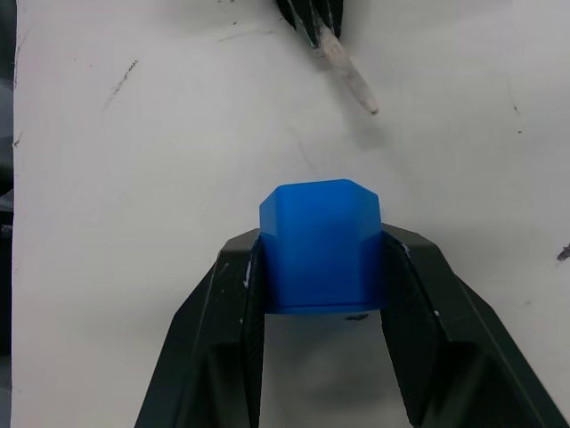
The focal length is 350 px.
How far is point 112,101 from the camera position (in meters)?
0.128

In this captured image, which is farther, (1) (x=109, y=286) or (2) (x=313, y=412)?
(1) (x=109, y=286)

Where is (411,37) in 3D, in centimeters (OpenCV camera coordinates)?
(4.5, -6.2, 12.2)

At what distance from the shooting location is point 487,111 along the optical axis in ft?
0.368

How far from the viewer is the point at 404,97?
116 millimetres

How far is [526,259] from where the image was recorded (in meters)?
0.098

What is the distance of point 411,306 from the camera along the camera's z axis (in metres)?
0.069

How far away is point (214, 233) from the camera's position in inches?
4.27

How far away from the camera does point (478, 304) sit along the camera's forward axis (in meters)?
0.063

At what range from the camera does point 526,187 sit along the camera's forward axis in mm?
104

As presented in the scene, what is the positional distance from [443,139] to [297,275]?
0.069 m

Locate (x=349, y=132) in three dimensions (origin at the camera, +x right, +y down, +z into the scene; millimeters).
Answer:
(21, -26, 114)

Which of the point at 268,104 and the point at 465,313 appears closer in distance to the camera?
the point at 465,313

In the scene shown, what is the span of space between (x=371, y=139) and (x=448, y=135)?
0.080 feet

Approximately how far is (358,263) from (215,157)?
0.207 feet

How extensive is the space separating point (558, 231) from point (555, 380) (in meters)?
0.040

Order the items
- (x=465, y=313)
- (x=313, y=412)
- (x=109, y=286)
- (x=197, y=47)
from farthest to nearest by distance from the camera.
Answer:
1. (x=197, y=47)
2. (x=109, y=286)
3. (x=313, y=412)
4. (x=465, y=313)

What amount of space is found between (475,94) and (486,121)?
0.010m

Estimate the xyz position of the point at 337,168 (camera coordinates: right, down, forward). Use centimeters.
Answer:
(1.7, -1.4, 11.1)

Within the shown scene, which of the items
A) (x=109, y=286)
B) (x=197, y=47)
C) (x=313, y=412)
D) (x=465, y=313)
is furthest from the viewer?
(x=197, y=47)

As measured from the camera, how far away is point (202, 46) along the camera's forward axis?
132mm

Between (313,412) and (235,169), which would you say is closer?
(313,412)

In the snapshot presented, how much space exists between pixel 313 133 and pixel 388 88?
0.030 m
